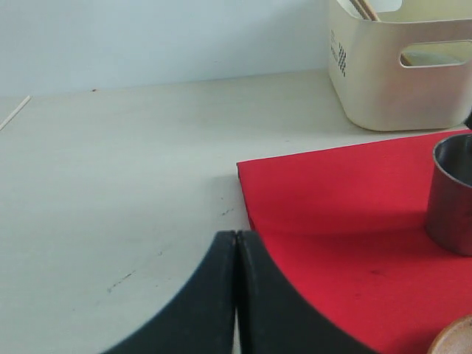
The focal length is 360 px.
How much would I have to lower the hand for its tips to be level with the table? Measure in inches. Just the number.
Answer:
6.6
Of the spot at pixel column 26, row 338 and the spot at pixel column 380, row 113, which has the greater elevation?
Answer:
spot at pixel column 380, row 113
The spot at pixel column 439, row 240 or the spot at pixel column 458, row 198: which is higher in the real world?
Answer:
spot at pixel column 458, row 198
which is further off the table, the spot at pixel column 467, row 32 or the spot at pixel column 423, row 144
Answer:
spot at pixel column 467, row 32
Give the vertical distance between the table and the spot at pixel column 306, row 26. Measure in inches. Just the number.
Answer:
3.0
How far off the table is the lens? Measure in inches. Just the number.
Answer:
10.4
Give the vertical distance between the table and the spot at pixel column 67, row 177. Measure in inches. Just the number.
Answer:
0.0
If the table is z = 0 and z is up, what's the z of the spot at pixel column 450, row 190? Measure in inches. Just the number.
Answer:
2.8
